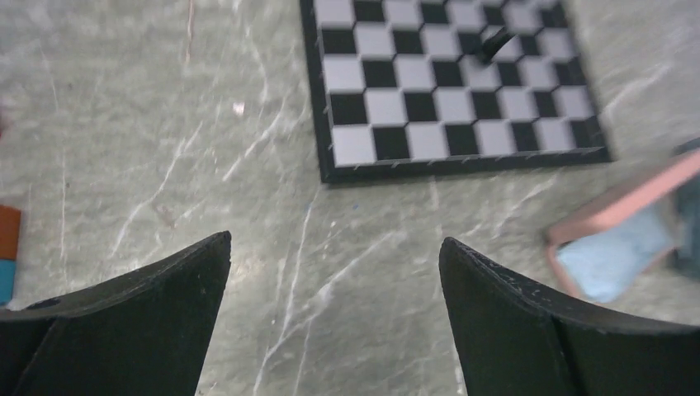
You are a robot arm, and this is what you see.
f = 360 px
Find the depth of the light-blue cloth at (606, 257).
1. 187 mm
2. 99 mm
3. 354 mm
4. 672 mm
3.
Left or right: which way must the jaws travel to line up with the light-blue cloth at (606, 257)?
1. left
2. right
2.
